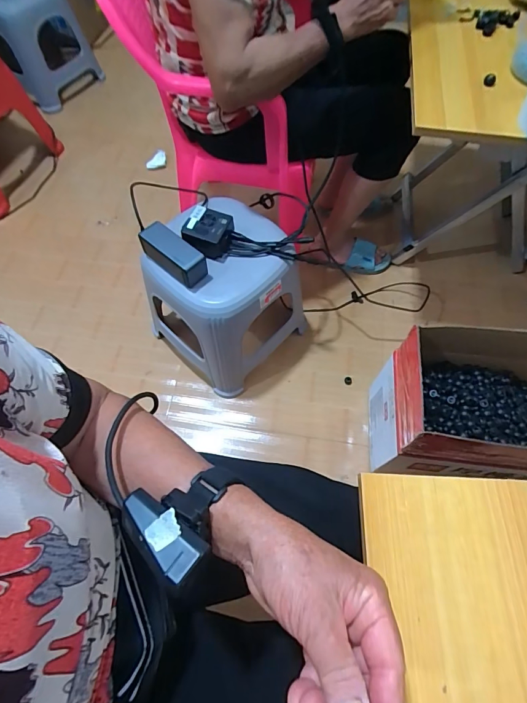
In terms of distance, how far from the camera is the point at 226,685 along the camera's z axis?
0.350m

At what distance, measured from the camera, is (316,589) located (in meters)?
0.226

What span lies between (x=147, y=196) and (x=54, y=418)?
1.321 metres

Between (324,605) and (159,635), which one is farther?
(159,635)

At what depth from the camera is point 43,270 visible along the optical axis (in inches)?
43.92

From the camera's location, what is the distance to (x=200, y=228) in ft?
2.296

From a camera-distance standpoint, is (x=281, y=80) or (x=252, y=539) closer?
(x=252, y=539)

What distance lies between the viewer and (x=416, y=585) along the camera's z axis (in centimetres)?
31.6

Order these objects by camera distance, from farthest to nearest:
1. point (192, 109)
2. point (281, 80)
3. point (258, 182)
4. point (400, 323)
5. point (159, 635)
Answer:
1. point (400, 323)
2. point (258, 182)
3. point (192, 109)
4. point (281, 80)
5. point (159, 635)

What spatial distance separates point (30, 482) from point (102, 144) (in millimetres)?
1582

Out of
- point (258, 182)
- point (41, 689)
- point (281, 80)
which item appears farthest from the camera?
point (258, 182)

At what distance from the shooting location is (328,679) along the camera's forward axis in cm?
20.5

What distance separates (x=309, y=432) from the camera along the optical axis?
87.1 cm

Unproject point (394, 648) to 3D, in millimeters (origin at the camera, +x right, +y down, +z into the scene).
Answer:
(76, 172, 220)

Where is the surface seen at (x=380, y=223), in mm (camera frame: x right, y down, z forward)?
(349, -382, 1134)

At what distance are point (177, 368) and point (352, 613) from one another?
77.7 centimetres

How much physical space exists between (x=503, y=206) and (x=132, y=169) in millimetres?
1182

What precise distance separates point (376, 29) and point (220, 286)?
1.559 ft

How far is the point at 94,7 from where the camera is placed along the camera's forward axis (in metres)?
1.402

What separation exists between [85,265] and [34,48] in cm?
82.4

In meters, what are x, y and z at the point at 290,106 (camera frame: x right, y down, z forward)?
(0.055, -0.503, 0.781)

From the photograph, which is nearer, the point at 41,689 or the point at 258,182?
the point at 41,689

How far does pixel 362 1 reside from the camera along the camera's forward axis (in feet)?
1.863
